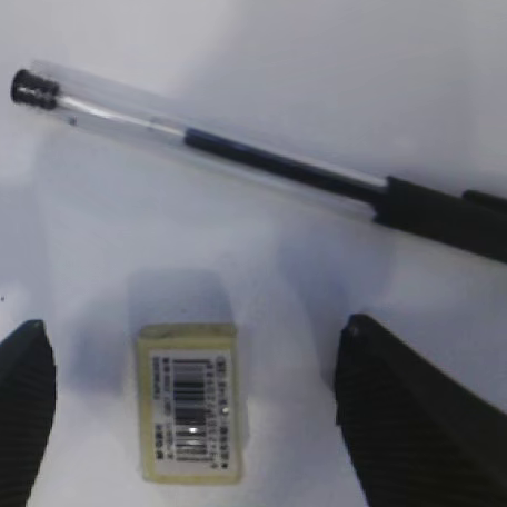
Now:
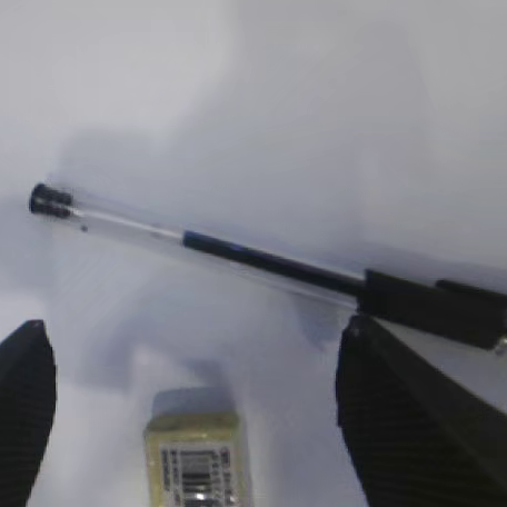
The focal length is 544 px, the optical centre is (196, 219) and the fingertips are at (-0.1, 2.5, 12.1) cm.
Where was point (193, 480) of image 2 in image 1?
[185, 388]
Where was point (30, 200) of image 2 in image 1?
[12, 88]
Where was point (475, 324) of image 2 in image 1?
[503, 239]
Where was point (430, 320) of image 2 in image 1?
[455, 233]
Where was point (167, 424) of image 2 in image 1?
[159, 332]
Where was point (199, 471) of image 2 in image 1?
[192, 380]
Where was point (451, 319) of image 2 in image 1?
[479, 232]
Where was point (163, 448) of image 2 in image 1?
[155, 356]
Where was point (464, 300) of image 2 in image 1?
[494, 212]
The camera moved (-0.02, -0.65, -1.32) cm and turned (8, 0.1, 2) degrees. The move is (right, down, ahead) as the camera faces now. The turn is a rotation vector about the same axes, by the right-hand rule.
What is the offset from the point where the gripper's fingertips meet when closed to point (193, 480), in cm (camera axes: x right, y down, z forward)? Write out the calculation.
Match in image 1: (185, 388)
Lens distortion: small
Corrected for the turn = (185, 388) rotated by (-8, -0.1, -2) degrees = (191, 476)
Shift in y = 476 - 480 = -4 px, too small to triangulate
Estimated depth ~ 12.5 cm
Right of the camera = (x - centre x) * depth / focal length = (193 - 196) * 12.5 / 544 = -0.1 cm
Down from the camera = (y - centre y) * depth / focal length = (480 - 219) * 12.5 / 544 = 6.0 cm
Offset = (right, down, depth) - fingertips = (-0.1, 6.0, 12.5) - (-0.1, 2.5, 12.1) = (0.0, 3.5, 0.4) cm
Between the fingers? no
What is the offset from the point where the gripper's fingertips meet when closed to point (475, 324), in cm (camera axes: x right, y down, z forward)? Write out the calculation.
Match in image 1: (503, 239)
Lens distortion: small
Corrected for the turn = (503, 239) rotated by (-8, -0.1, -2) degrees = (508, 305)
Shift in x = 508 - 475 = 33 px
Pixels from centre = 508 - 196 = 312 px
Depth = (focal length * move right - pixels from centre * move ahead) / shift = (544 * (-0.02) - 312 * (-1.32)) / 33 = (-10.88 - (-411.84)) / 33 = 400.96 / 33 = 12.2 cm
Right of the camera = (x - centre x) * depth / focal length = (475 - 196) * 12.2 / 544 = 6.3 cm
Down from the camera = (y - centre y) * depth / focal length = (324 - 219) * 12.2 / 544 = 2.4 cm
Offset = (right, down, depth) - fingertips = (6.3, 2.4, 12.2) - (-0.1, 2.5, 12.1) = (6.4, -0.1, 0.1) cm
Between the fingers? no
